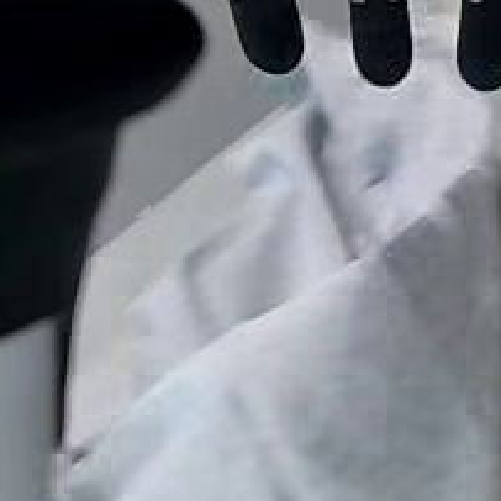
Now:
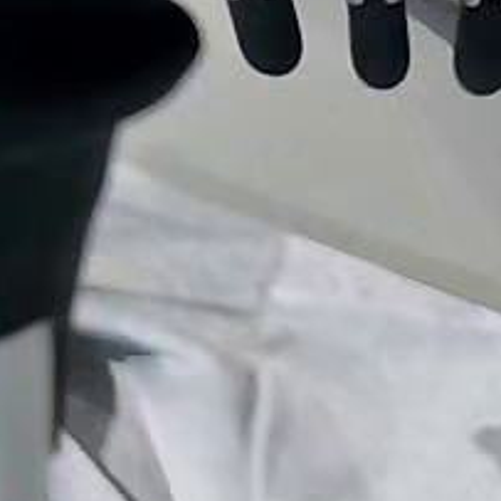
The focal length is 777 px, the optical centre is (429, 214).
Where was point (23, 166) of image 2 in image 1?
on the gripper
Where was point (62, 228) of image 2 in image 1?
on the gripper
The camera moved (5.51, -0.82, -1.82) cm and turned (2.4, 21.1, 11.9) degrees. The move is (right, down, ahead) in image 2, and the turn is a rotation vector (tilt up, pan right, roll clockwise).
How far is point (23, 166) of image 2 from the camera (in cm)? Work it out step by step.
Match in image 1: it moves with the camera, so can't triangulate
Estimated depth: about 5.6 cm
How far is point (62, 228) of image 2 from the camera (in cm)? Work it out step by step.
Match in image 1: it moves with the camera, so can't triangulate
Estimated depth: about 6.2 cm
